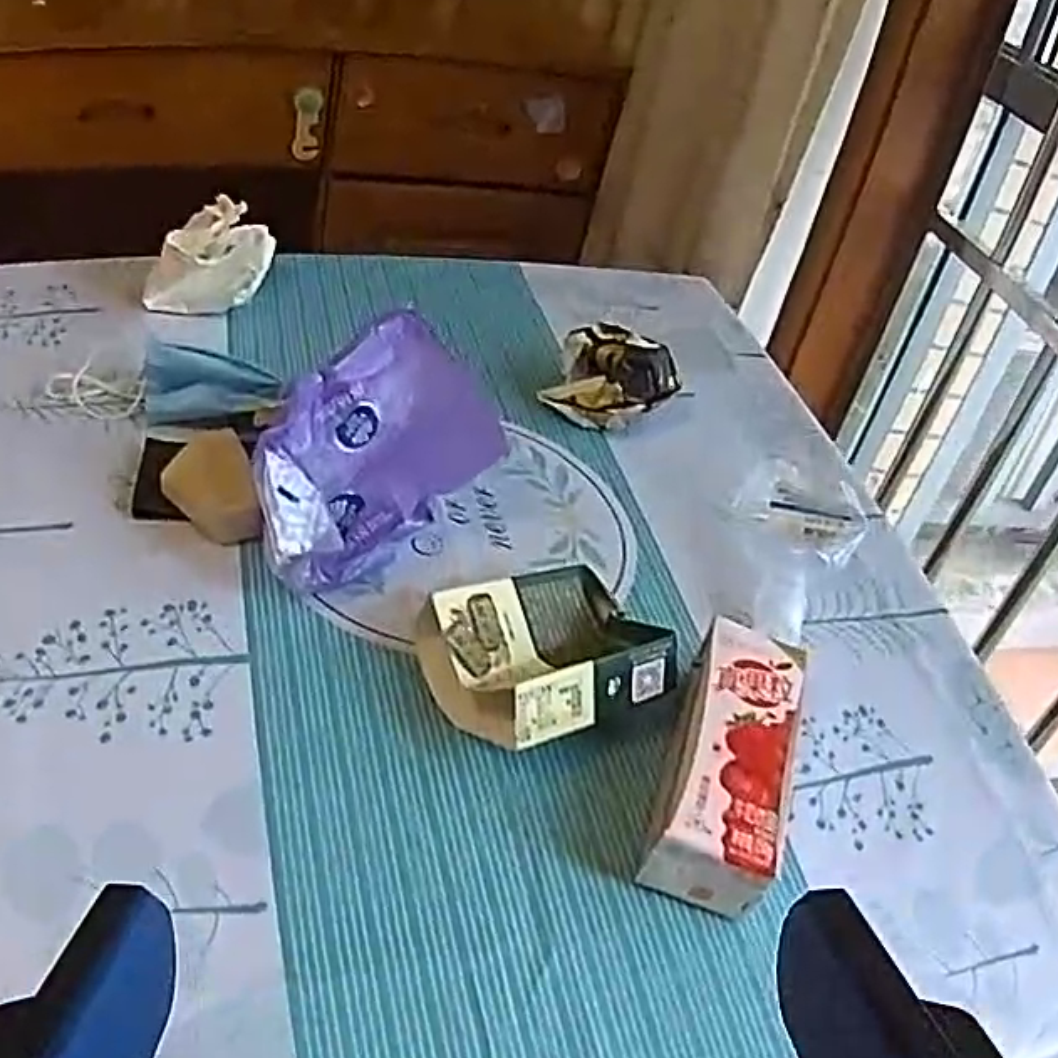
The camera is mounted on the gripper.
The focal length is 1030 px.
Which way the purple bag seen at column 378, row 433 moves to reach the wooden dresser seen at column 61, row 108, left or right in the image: left.
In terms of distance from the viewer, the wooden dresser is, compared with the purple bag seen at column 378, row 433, farther.
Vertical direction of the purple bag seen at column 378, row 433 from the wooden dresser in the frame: down
